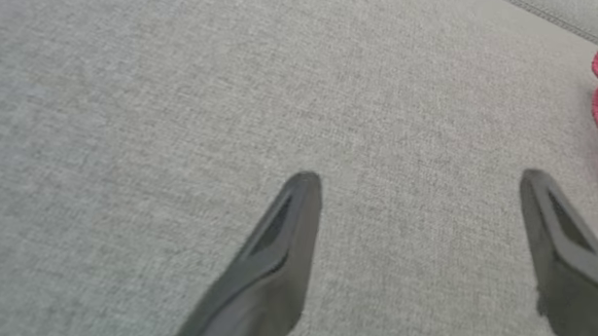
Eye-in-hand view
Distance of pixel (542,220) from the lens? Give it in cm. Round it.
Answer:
9 centimeters
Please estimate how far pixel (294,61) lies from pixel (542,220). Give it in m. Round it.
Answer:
0.14 meters
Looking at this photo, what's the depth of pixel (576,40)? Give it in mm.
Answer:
357 millimeters
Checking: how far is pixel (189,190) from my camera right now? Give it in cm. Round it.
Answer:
16 centimeters
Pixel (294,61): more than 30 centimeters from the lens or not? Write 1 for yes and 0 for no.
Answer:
0
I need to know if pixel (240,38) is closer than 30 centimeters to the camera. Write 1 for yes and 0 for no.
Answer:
1
